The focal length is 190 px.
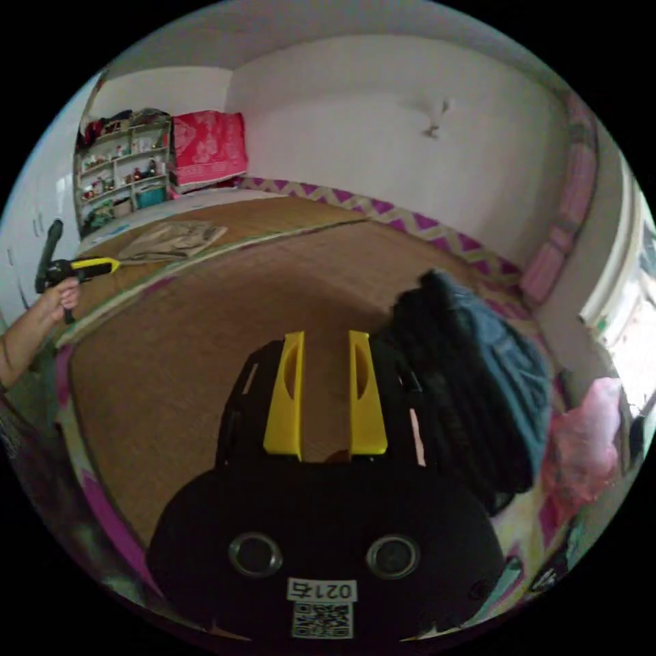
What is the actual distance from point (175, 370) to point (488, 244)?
95.12 inches

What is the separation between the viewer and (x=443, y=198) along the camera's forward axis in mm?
1443

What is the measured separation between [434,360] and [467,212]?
201.6 centimetres

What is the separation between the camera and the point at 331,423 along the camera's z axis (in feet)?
1.08

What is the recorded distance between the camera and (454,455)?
0.838 feet

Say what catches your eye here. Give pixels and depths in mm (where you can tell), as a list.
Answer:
- dark blue jeans (471,383): 272 mm
- pink cloth (581,444)

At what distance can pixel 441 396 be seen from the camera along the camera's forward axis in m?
0.28

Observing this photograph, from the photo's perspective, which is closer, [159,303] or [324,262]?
[159,303]

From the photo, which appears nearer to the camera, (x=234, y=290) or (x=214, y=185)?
(x=234, y=290)

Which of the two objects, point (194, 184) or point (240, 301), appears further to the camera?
point (194, 184)

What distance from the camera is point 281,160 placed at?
197.5 centimetres

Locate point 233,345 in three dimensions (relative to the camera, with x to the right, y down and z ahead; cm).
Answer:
(-21.9, 3.0, 40.8)

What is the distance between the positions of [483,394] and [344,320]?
0.39 meters

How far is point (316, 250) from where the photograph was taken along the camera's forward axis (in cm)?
86.6

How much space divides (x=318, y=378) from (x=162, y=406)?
1.052ft

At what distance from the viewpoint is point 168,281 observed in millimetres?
520

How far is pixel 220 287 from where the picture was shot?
21.44 inches

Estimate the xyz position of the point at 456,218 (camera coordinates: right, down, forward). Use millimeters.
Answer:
(1260, -1132, 1488)
